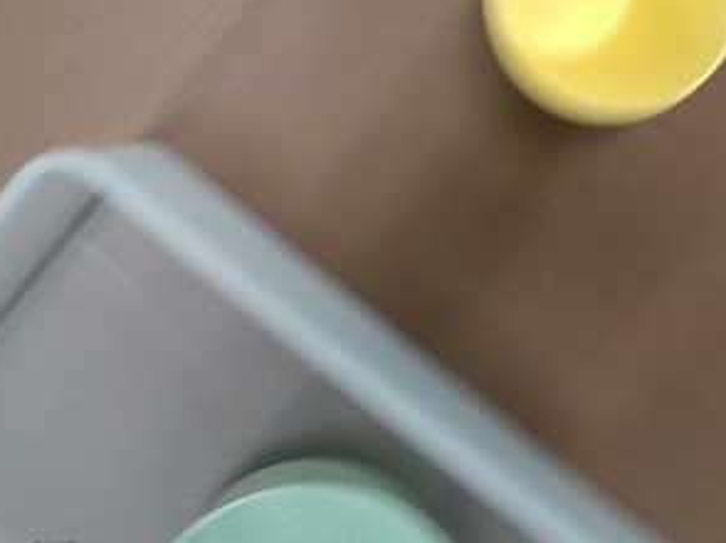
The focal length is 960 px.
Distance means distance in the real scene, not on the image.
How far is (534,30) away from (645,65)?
0.05 metres

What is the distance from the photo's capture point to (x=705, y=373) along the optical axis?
380 millimetres

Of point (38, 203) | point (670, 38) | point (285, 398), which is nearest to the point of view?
point (38, 203)

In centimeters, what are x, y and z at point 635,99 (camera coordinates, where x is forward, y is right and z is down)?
(28.6, 8.4, -5.3)

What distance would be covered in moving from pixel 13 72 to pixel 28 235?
0.07 metres

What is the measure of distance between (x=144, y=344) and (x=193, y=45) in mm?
115

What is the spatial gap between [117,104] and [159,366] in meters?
0.10

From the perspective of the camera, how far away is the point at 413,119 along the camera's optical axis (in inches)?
13.88

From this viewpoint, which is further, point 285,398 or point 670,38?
point 285,398

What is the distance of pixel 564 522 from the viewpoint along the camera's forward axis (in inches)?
11.56

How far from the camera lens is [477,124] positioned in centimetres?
35.3

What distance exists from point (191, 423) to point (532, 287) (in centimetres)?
14.3

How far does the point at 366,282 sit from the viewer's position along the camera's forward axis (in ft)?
1.21

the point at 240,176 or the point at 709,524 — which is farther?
the point at 709,524

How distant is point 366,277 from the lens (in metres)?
0.37

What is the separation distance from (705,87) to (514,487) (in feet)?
0.56

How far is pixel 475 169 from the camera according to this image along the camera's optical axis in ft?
1.17

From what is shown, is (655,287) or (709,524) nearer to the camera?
(655,287)

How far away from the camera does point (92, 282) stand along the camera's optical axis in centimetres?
36.8

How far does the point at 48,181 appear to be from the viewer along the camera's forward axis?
0.27m

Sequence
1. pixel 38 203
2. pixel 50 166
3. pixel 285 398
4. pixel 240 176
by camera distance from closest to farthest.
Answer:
pixel 50 166 → pixel 38 203 → pixel 240 176 → pixel 285 398

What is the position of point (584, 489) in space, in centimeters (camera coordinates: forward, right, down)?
(39.3, 9.1, 8.9)

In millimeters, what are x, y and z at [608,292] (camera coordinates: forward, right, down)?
(371, 96, 8)
